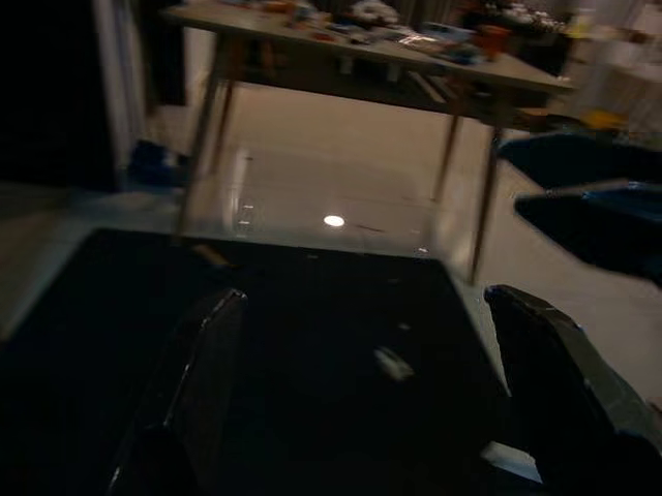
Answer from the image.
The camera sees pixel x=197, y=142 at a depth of 49.8 inches.
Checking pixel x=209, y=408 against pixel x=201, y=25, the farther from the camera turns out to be pixel x=201, y=25.
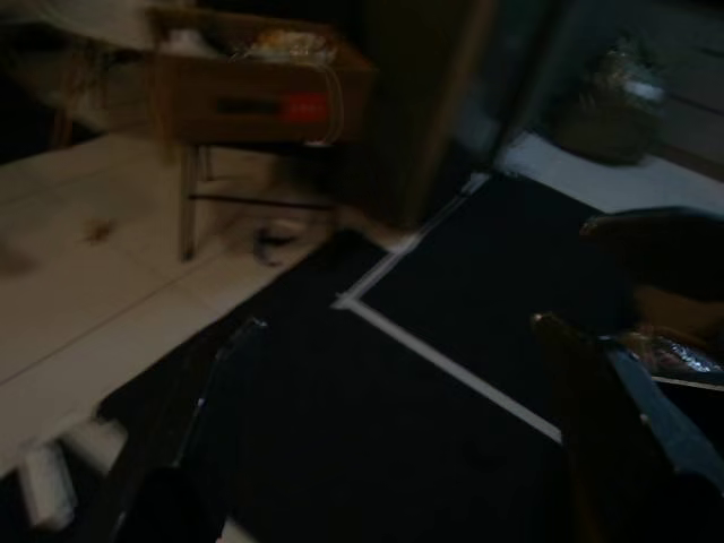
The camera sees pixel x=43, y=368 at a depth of 36.2 inches.
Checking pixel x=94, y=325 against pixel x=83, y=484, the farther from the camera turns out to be pixel x=94, y=325.
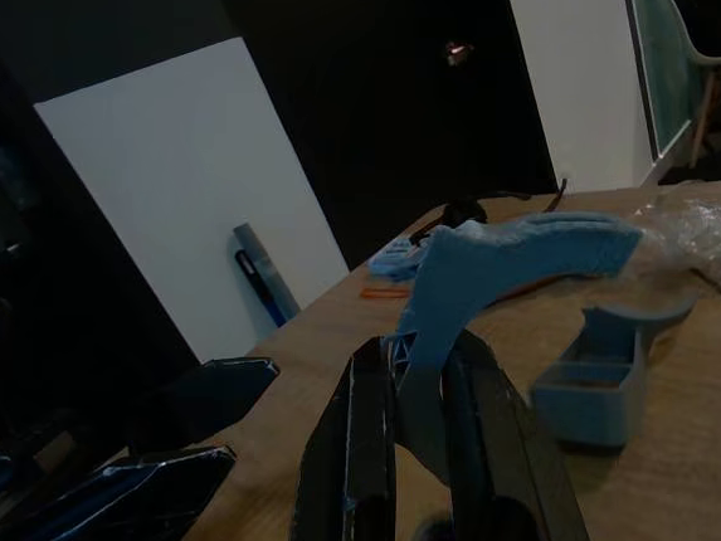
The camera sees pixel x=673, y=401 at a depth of 10.0 inches.
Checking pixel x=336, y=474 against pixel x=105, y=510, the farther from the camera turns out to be pixel x=105, y=510.
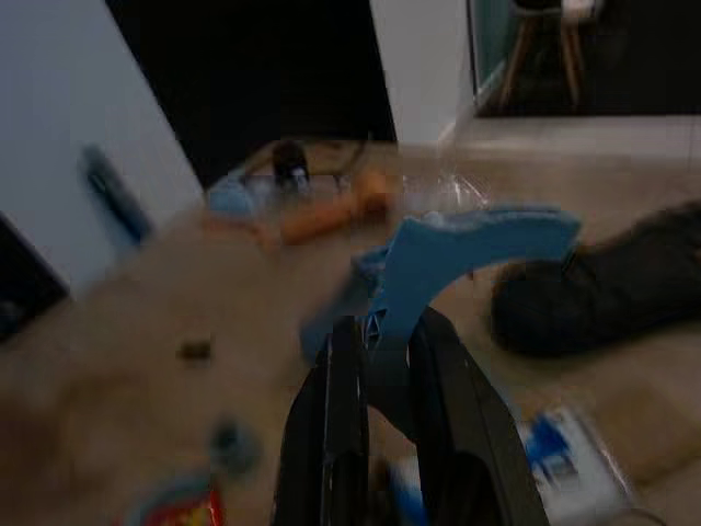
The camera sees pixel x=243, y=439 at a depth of 10.6 inches.
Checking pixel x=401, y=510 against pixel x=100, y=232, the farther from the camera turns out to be pixel x=100, y=232.
